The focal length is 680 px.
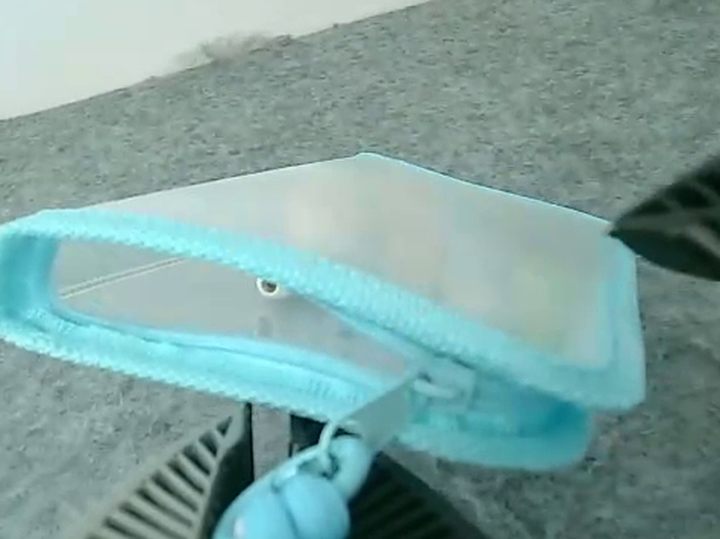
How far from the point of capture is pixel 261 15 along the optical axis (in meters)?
0.440

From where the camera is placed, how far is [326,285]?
124 mm

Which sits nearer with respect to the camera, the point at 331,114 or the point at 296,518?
the point at 296,518

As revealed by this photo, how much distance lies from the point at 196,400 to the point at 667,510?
0.534 feet

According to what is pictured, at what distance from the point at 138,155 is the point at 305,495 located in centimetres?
32.8

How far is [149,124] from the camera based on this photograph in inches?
15.82

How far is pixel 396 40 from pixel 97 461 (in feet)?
1.004

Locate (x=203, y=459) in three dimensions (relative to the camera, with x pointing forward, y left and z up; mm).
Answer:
(104, 24, -29)

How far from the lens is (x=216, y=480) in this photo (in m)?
0.098

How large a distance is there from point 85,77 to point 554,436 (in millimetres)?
397

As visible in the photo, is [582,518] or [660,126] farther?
[660,126]

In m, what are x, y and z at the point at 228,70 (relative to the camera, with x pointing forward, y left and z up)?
(0.434, 0.083, 0.125)

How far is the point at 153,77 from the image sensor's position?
44.3 cm

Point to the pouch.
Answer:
(347, 267)

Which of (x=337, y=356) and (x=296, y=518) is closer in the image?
(x=296, y=518)

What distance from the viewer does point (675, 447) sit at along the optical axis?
0.221 m

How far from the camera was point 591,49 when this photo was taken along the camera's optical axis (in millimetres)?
394

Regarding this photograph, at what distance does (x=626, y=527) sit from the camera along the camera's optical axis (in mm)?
205
